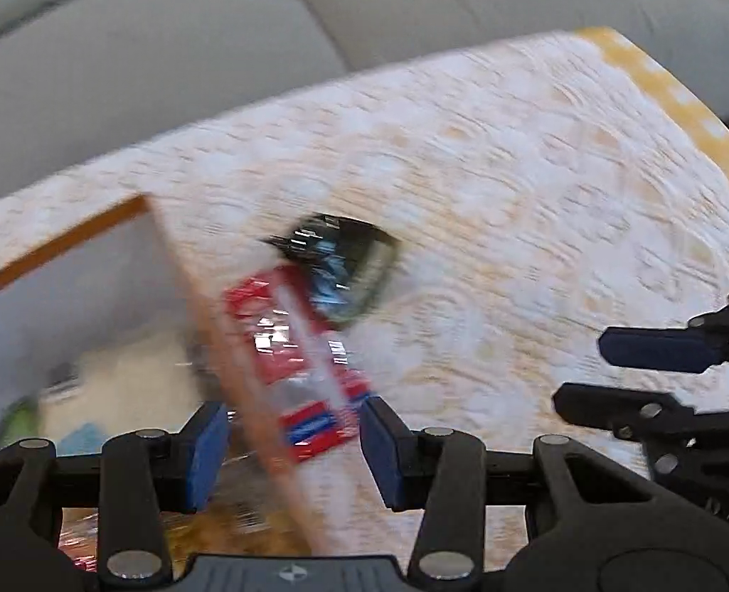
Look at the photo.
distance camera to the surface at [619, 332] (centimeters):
20.2
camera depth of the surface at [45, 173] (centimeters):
47.2
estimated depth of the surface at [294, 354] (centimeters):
33.2
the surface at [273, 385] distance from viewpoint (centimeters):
32.5
